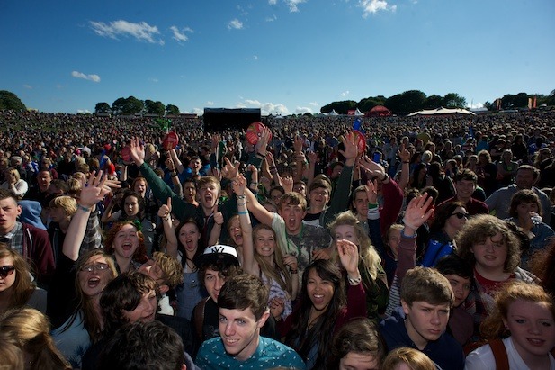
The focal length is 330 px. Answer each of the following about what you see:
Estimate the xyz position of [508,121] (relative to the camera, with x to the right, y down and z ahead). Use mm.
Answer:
(21246, -5787, 30641)

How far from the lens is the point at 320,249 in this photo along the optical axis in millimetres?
3439

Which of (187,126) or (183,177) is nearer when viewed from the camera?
(183,177)

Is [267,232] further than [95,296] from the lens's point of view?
Yes

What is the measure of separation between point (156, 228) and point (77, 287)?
2522mm

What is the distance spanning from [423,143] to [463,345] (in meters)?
11.5

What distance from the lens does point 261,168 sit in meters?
7.43

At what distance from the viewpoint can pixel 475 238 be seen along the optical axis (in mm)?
2857

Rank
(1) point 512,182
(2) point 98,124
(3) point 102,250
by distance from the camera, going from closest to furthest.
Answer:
(3) point 102,250 → (1) point 512,182 → (2) point 98,124

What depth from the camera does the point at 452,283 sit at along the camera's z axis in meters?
2.59

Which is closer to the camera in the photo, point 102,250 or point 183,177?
point 102,250

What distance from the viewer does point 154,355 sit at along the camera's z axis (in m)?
1.48

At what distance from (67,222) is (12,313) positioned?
6.60ft

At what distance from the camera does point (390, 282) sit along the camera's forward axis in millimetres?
3473

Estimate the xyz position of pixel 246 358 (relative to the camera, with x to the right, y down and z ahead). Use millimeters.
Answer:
(-188, 1070, 2055)

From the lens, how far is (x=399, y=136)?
16.5 meters

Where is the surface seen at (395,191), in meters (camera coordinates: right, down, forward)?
(1.42, 0.08, 4.02)

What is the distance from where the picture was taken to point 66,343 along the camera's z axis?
7.45ft

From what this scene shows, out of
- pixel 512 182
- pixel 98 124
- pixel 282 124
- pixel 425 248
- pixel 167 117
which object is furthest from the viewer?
pixel 167 117

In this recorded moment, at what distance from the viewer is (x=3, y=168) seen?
8.95m

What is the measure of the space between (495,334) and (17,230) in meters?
4.03

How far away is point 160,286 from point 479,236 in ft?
9.09

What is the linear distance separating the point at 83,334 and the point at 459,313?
279 cm
